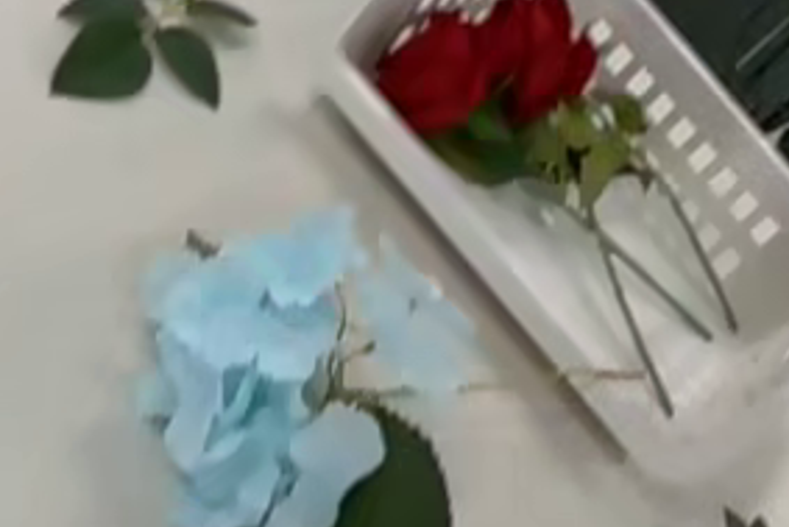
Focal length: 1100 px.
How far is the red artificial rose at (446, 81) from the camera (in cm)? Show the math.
Physical size ≈ 6.1 cm
Endpoints: (409, 39), (472, 110)
Size in the image = √((472 - 409)² + (110 - 39)²) = 95 px
Depth = focal length × physical size / size in the image = 1100 × 6.1 / 95 = 70.6 cm
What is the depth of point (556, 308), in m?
0.727
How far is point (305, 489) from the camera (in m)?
0.463
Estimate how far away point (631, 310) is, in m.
0.785
